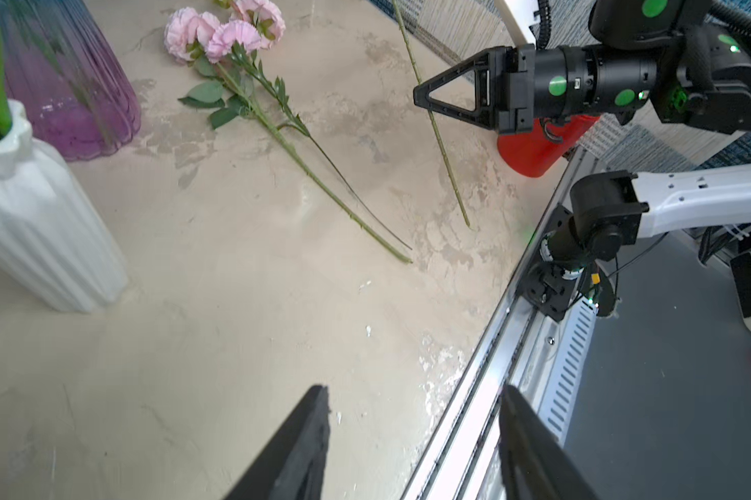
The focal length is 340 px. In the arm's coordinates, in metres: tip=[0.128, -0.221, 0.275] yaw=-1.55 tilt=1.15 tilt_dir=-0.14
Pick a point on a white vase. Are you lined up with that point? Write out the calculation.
White vase: pixel (19, 208)
Spot straight below the gripper: (316, 462)
Offset right in the image ≈ -0.197 m
Offset up in the image ≈ 0.101 m
Image right, in the arm's axes = (cos(yaw), sin(yaw)) = (cos(-1.55), sin(-1.55)) = (0.021, -1.000)
Image up, in the arm's axes = (-sin(yaw), cos(yaw)) = (1.000, 0.021)
Move = offset right × image right + offset up × image up = -0.197 × (0.021, -1.000) + 0.101 × (1.000, 0.021) = (0.097, 0.199) m
Goal = tip + move = (0.128, -0.221) + (0.097, 0.199) = (0.225, -0.022) m
Distance to move = √(0.097² + 0.199²) = 0.221 m
Lined up (within 0.02 m)? 0.221 ≥ 0.02, so no
